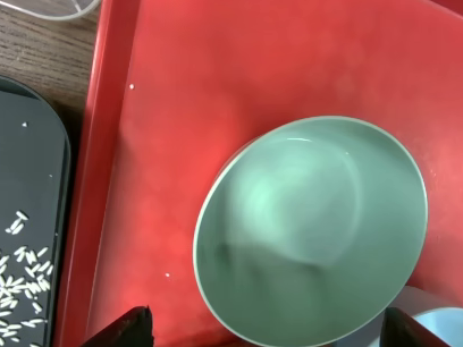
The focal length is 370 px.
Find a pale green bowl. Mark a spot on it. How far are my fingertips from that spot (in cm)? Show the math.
Where the fingertips would meet: pixel (265, 326), depth: about 9.5 cm
Pale green bowl: pixel (312, 223), depth: about 22.2 cm
Ahead = object depth - fingertip depth = 22.2 - 9.5 = 12.7 cm
Right of the fingertips: about 2.7 cm
Down from the fingertips: about -1.7 cm
Total distance = sqrt(ahead^2 + right^2 + down^2) = sqrt(12.7^2 + 2.7^2 + (-1.7)^2) = 13.1 cm
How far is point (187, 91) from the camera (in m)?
0.181
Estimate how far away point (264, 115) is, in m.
0.195
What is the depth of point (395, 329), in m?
0.084
